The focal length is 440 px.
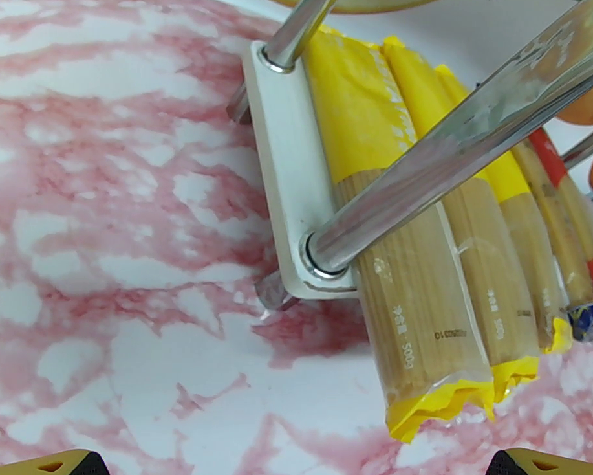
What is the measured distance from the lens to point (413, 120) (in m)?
0.31

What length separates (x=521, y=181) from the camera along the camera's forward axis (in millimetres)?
330

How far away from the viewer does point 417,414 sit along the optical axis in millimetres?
189

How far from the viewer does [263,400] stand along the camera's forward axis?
252 millimetres

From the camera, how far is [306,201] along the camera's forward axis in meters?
0.25

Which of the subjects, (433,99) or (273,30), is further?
(273,30)

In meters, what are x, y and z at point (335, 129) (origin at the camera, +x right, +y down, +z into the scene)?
(0.024, -0.068, 0.270)

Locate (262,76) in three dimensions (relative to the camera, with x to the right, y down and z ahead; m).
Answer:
(-0.023, -0.111, 0.287)

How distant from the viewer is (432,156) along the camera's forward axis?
154 mm

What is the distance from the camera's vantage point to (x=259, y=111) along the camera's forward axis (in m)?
0.27

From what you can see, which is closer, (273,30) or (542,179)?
(542,179)

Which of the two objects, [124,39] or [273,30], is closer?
[124,39]

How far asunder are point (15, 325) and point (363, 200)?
195 mm

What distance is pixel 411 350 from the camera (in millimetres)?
193

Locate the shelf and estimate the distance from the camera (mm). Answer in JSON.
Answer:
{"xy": [279, 186], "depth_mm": 245}

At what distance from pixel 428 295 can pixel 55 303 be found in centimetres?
20.3

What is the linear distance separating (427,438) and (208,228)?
22.4cm

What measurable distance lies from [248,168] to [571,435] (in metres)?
0.46
